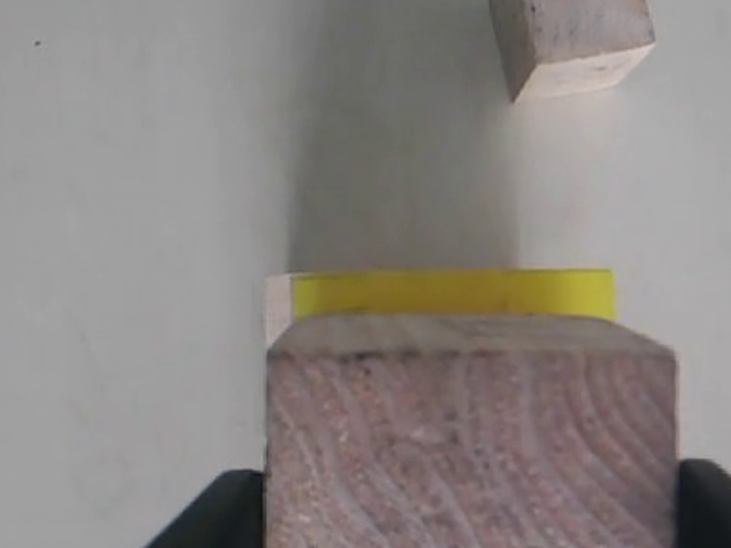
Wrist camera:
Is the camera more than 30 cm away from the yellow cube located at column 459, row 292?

No

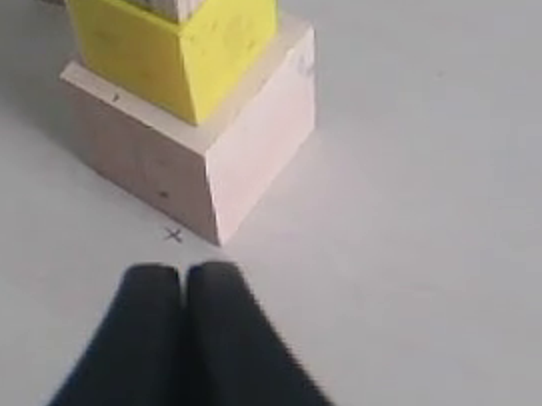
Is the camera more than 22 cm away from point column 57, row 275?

Yes

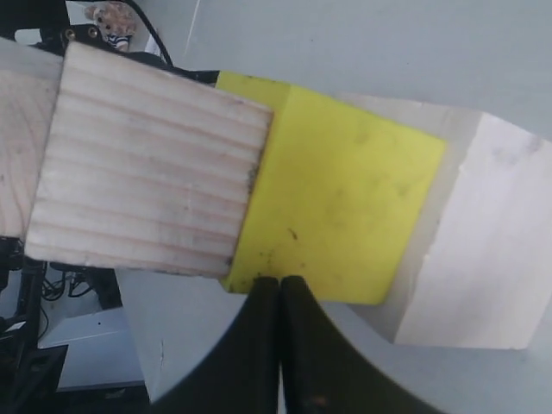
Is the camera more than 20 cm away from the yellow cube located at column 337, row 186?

No

